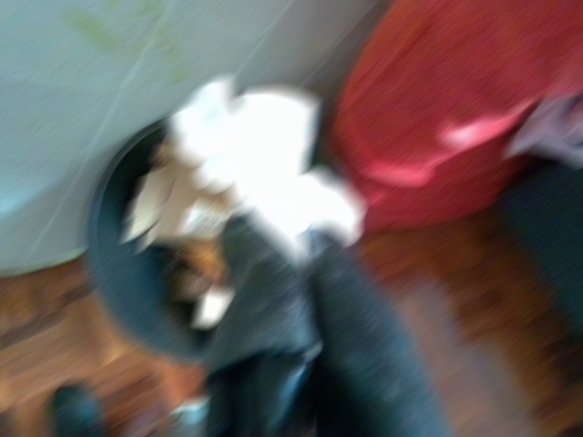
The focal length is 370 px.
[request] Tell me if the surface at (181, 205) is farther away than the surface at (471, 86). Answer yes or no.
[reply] yes
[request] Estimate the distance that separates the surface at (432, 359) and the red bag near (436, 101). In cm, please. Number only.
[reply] 57.8
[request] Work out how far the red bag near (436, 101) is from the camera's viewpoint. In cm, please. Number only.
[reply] 32.8
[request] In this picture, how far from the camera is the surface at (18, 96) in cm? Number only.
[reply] 33.1
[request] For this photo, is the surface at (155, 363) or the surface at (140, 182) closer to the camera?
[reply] surface at (140, 182)
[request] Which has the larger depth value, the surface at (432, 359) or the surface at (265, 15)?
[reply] surface at (432, 359)
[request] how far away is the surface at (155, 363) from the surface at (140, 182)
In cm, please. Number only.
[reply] 35.5
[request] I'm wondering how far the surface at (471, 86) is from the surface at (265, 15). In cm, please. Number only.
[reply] 21.3
